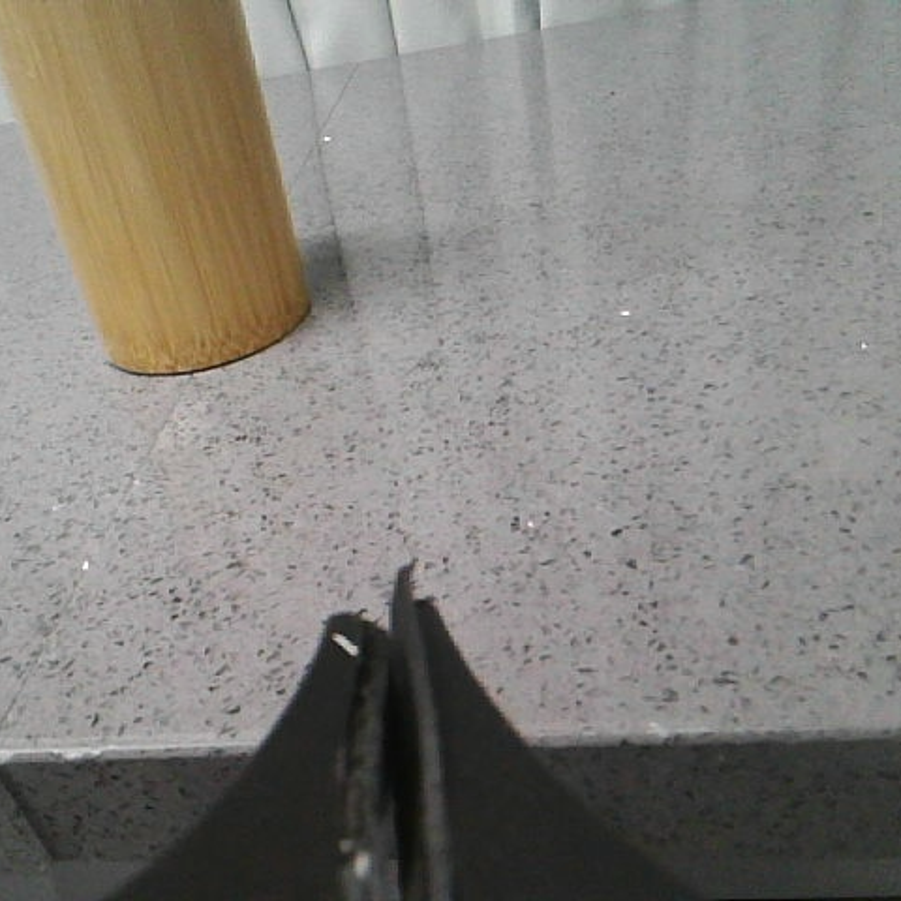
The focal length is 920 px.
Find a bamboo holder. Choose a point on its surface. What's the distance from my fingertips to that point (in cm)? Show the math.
Where the fingertips would meet: at (391, 682), depth ≈ 11.7 cm
Bamboo holder: at (137, 92), depth ≈ 27.4 cm
Forward = object depth - fingertip depth = 27.4 - 11.7 = 15.7 cm
Right of the fingertips ≈ -7.1 cm
Down from the fingertips ≈ -13.1 cm
Straight-line distance = sqrt(forward^2 + right^2 + down^2) = sqrt(15.7^2 + (-7.1)^2 + (-13.1)^2) = 21.6 cm
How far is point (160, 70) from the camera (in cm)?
27.3
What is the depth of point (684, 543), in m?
0.207
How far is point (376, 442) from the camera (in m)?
0.265
